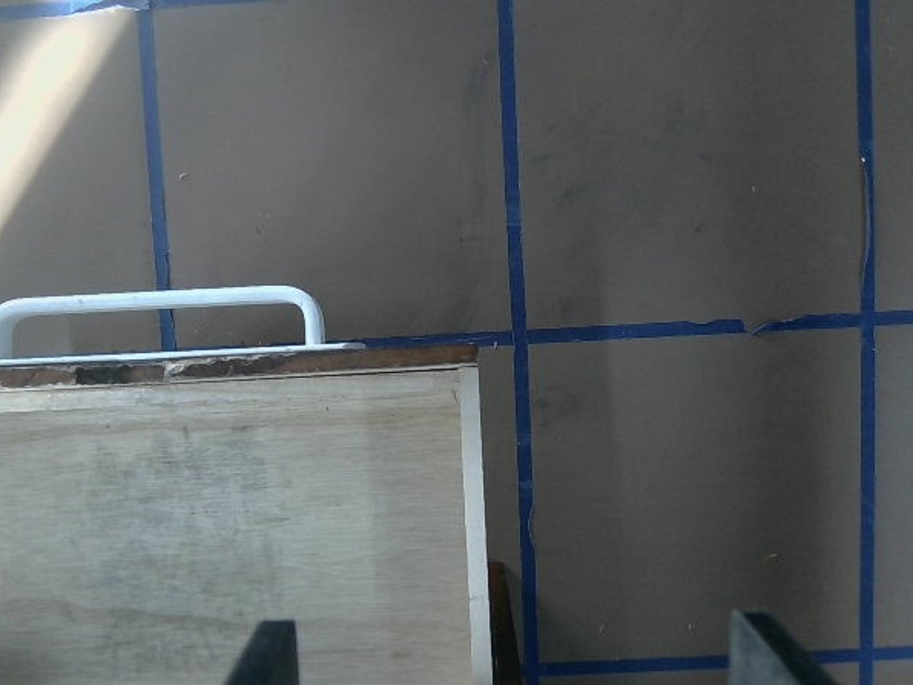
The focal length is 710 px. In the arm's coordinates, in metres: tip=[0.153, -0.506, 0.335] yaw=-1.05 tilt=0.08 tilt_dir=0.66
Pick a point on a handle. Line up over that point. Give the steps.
Handle: pixel (3, 318)
Going straight down, the gripper lands at: (489, 485)
Error right in the image ≈ -0.235 m
Error up in the image ≈ 0.085 m
Image right, in the arm's axes = (cos(yaw), sin(yaw)) = (cos(-1.05), sin(-1.05)) = (0.498, -0.867)
Image up, in the arm's axes = (-sin(yaw), cos(yaw)) = (0.867, 0.498)
Move = error right × image right + error up × image up = -0.235 × (0.498, -0.867) + 0.085 × (0.867, 0.498) = (-0.043, 0.246) m
New position = tip + move = (0.153, -0.506) + (-0.043, 0.246) = (0.110, -0.260) m
Length of the move = √((-0.043)² + 0.246²) = 0.250 m
Already lined up (within 0.02 m)? 0.250 ≥ 0.02, so no
